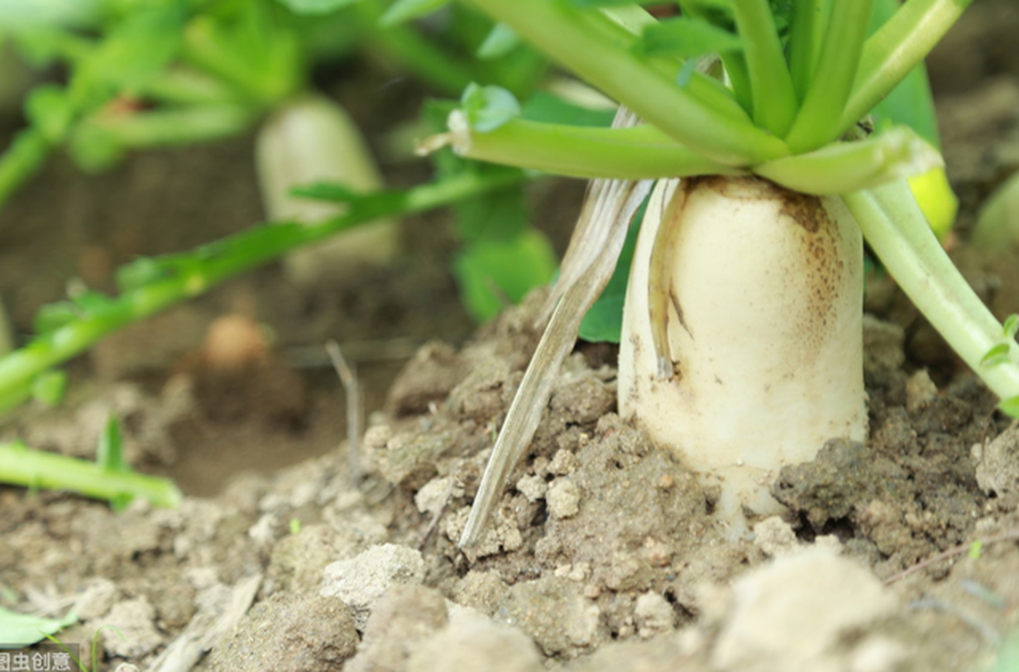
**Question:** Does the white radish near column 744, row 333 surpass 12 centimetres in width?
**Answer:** nope

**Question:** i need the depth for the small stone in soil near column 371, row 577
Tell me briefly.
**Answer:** 46.1 centimetres from the camera.

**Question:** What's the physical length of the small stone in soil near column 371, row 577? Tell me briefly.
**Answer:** I'd say 3.0 centimetres.

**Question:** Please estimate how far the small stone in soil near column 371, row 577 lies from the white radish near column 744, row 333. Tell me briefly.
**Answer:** ~13.0 centimetres

